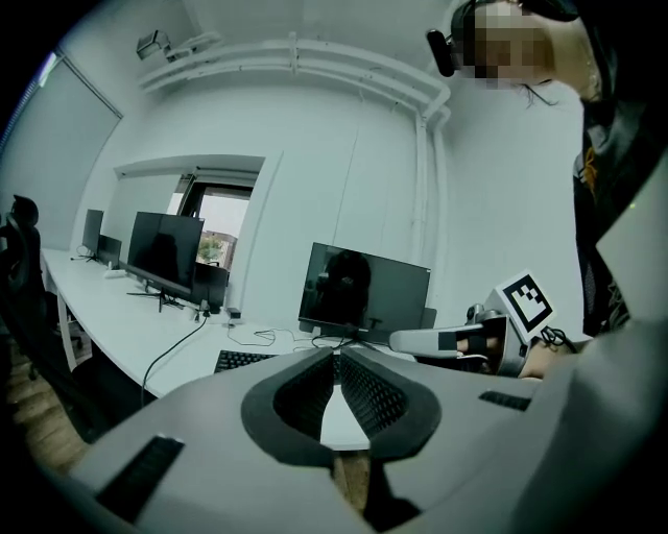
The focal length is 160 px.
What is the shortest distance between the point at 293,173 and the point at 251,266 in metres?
0.662

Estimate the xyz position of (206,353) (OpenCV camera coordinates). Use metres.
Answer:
(-0.429, 0.282, 0.395)

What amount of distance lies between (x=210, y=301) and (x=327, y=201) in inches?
35.83

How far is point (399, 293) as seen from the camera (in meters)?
0.737

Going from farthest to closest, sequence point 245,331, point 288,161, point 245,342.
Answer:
1. point 288,161
2. point 245,331
3. point 245,342

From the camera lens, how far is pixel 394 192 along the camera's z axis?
1.039 meters

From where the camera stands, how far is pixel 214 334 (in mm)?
526

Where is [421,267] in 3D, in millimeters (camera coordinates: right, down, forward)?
(437, -2, 756)

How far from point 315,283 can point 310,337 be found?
30.2 centimetres

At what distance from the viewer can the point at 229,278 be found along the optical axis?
2.722ft

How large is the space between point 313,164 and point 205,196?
1.069 m

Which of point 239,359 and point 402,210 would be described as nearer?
point 239,359

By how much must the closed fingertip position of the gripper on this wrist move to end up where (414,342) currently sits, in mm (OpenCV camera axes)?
(71, 22, 31)

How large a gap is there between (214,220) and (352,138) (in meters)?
1.335

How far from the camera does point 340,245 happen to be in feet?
3.143

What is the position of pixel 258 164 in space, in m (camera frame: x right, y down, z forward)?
(-0.570, -0.761, 0.965)

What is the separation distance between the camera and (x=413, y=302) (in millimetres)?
743

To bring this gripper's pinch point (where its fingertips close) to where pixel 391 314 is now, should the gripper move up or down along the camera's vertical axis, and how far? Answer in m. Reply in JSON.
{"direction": "down", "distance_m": 0.175}

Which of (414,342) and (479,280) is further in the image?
(479,280)

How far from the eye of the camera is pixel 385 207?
102.1 cm

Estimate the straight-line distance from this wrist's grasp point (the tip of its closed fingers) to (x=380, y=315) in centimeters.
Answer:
67.1

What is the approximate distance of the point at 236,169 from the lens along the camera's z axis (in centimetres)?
102.3

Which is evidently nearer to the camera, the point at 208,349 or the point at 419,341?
the point at 419,341

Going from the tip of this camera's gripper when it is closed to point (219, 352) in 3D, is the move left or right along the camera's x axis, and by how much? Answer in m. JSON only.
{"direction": "left", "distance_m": 0.407}

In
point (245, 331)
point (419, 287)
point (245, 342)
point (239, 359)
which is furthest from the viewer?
point (419, 287)

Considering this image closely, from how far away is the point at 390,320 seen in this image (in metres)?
0.728

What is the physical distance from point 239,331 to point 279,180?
2.991 feet
